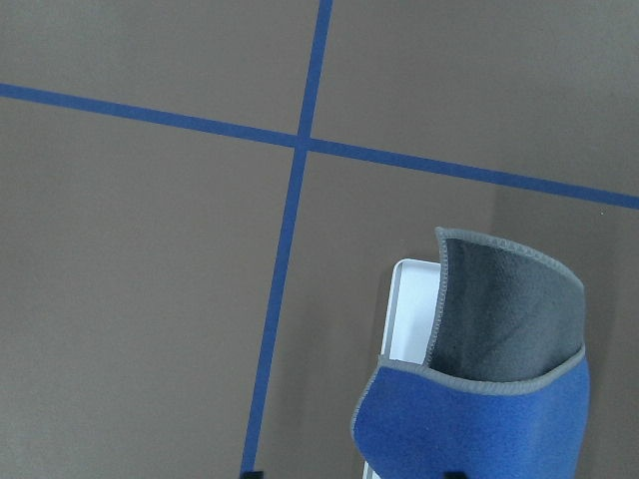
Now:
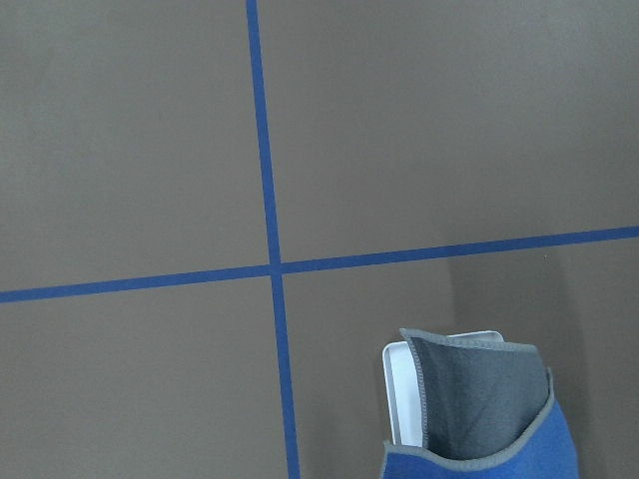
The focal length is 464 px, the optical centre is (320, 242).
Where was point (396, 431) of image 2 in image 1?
[386, 355]
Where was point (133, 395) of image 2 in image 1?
[109, 237]
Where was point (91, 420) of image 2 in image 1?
[56, 251]
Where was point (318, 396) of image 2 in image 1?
[311, 294]
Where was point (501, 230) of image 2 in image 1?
[563, 171]
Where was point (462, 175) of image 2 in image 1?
[539, 98]
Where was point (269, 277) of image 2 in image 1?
[292, 150]
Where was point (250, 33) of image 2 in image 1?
out of view
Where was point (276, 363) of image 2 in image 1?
[275, 246]
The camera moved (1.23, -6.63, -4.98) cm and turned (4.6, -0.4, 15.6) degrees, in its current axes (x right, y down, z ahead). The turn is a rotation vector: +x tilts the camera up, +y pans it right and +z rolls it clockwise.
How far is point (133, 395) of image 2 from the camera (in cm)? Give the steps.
In image 1: (109, 237)
Lens distortion: small
Without the rotation = (109, 237) rotated by (-4.6, 0.4, -15.6) degrees = (123, 331)
Shift in y = 331 - 395 = -64 px
Pixels from centre = 331 - 242 = 89 px
Depth = (focal length * move down - pixels from centre * move ahead) / shift = (464 * (-6.63) - 89 * (-4.98)) / (-64) = (-3076.32 - (-443.22)) / (-64) = -2633.1 / (-64) = 41.1 cm
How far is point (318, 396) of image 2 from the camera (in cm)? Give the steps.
In image 1: (311, 294)
Lens distortion: small
Without the rotation = (311, 294) rotated by (-4.6, 0.4, -15.6) degrees = (334, 332)
Shift in y = 332 - 396 = -64 px
Pixels from centre = 332 - 242 = 90 px
Depth = (focal length * move down - pixels from centre * move ahead) / shift = (464 * (-6.63) - 90 * (-4.98)) / (-64) = (-3076.32 - (-448.2)) / (-64) = -2628.12 / (-64) = 41.1 cm
